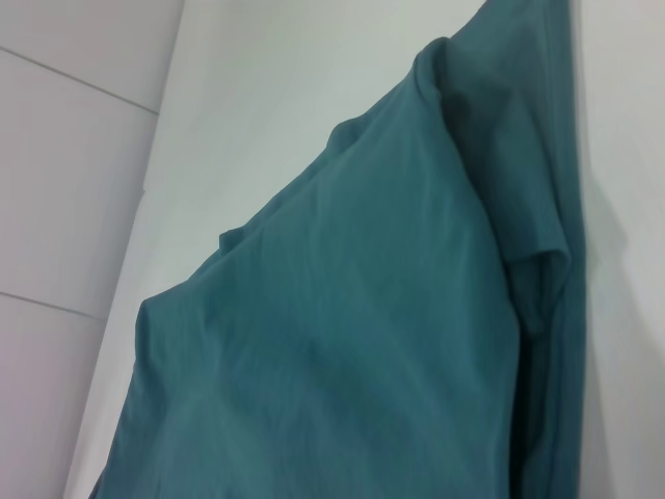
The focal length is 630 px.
Between pixel (x=464, y=75) and the tiled floor seen at (x=61, y=207), which is at greater depth?

The tiled floor seen at (x=61, y=207)

Give me the range from the camera to pixel (x=71, y=174). [m]

1.072 metres

Guess how far pixel (x=74, y=183) is from the lens. [m]

1.072 metres

How far is pixel (x=185, y=95) from where the picture was taken? [m]

1.001 metres

Between pixel (x=644, y=450) and pixel (x=216, y=135), which is further from where the shot was taken?

Pixel (x=216, y=135)

